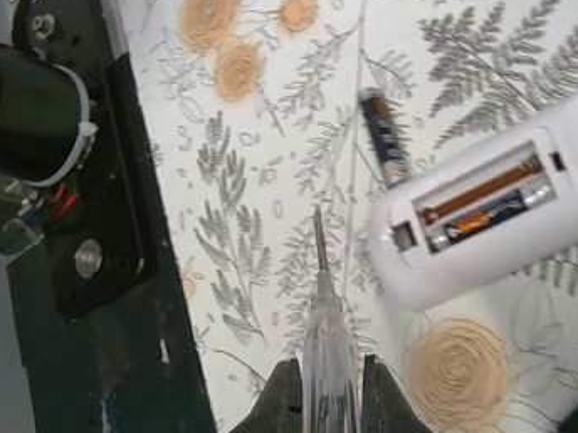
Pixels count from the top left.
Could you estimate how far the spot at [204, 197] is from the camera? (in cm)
31.7 cm.
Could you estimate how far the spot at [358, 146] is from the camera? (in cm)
27.1 cm.
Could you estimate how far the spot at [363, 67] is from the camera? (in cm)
27.8 cm.
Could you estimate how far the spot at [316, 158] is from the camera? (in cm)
28.2 cm.
